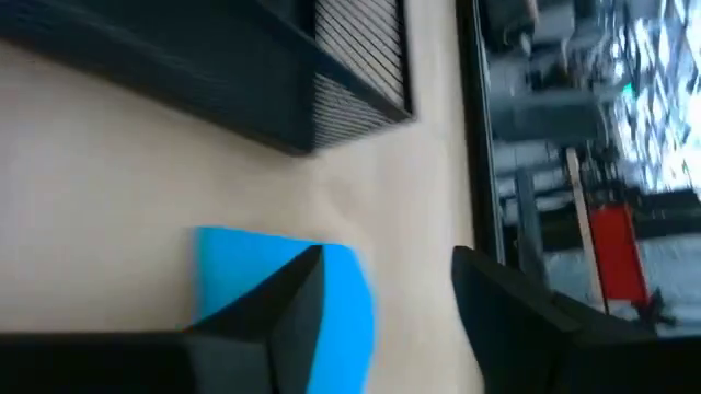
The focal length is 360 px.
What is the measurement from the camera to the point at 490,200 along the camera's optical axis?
0.31 metres

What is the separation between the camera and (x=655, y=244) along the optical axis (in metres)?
2.93

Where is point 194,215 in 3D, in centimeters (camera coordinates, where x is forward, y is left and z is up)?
(9.4, 4.2, -0.4)

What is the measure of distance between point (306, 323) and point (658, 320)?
8.990 feet

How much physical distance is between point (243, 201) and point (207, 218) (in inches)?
0.51

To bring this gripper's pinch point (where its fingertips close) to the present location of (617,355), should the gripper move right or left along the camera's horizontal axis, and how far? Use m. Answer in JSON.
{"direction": "right", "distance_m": 0.025}

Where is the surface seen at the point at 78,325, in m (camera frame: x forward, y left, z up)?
(0.070, 0.055, -0.025)

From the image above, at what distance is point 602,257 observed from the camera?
192.7cm

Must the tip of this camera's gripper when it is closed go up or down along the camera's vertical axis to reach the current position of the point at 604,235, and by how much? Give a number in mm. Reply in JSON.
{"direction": "down", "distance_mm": 188}

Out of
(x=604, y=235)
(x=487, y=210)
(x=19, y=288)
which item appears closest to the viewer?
(x=19, y=288)

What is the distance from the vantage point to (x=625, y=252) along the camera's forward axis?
6.267 ft

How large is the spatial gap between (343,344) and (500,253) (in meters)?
0.20

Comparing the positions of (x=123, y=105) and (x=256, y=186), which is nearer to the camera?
(x=123, y=105)

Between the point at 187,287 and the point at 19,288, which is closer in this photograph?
the point at 19,288

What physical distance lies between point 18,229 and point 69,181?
12 millimetres

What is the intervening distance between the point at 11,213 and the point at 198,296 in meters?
0.04

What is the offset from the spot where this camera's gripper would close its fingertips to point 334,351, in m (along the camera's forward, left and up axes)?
(0.024, 0.018, -0.039)

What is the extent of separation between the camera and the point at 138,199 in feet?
0.27

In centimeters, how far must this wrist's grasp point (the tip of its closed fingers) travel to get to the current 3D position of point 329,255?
3.5

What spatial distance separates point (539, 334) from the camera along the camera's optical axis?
2.50 inches

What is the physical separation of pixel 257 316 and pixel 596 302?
2.29 meters

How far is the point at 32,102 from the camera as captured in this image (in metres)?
0.07

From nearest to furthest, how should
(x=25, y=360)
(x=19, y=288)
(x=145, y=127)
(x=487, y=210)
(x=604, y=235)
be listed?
(x=25, y=360) < (x=19, y=288) < (x=145, y=127) < (x=487, y=210) < (x=604, y=235)

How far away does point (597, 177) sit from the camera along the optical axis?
81.74 inches

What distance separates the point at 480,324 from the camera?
0.09m

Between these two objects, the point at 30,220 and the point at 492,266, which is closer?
the point at 30,220

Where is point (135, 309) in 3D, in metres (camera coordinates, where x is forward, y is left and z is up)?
(0.079, 0.049, -0.025)
